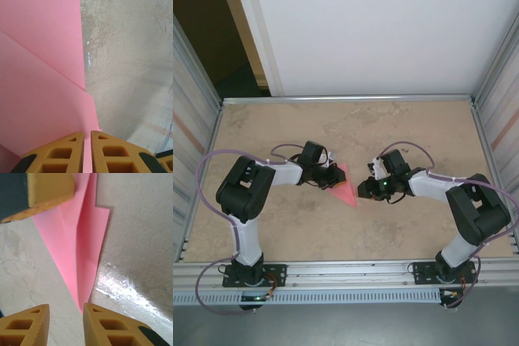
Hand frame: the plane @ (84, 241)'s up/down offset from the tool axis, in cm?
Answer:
up by 2.8
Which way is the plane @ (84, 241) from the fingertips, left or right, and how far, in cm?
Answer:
right by 1.6
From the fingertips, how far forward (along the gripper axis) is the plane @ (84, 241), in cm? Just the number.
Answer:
5.4
